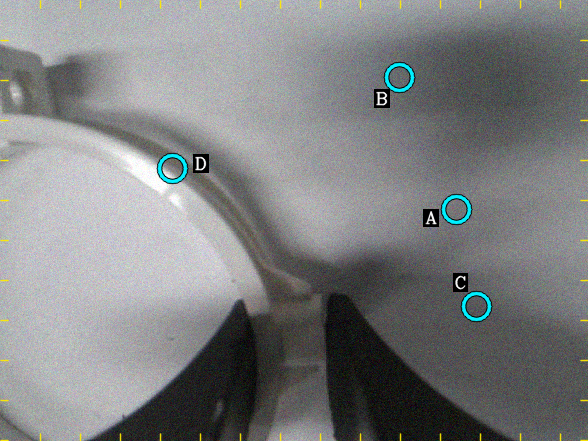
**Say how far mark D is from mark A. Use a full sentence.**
The distance of mark D from mark A is about 2.8 in.

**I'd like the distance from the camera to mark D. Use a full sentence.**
The depth of mark D is 4.1 in.

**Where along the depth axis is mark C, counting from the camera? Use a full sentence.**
Mark C has a depth from the camera of 4.8 in.

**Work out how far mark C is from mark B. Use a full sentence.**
A string stretched from mark C to mark B would measure 2.5 in.

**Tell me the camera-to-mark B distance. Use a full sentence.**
Along the camera's viewing axis, mark B is 4.4 in out.

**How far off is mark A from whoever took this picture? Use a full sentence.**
Mark A has a depth from the camera of 4.6 in.

